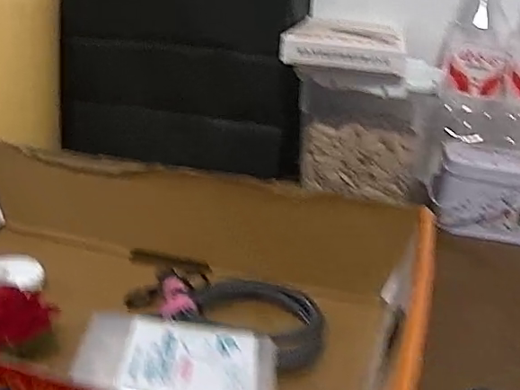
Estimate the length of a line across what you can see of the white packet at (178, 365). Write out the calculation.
Physical size: about 8.6 cm
Edge pixels: (78, 348), (275, 383)
Size in pixels = sqrt((275 - 78)^2 + (383 - 348)^2) = 200 px
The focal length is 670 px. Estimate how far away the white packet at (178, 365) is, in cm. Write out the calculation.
Depth = focal length * physical size / size in pixels = 670 * 8.6 / 200 = 28.8 cm
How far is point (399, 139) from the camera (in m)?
0.54
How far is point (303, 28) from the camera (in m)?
0.56
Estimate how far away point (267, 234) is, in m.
0.43
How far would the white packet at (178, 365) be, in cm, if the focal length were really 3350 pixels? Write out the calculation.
Depth = focal length * physical size / size in pixels = 3350 * 8.6 / 200 = 144.1 cm
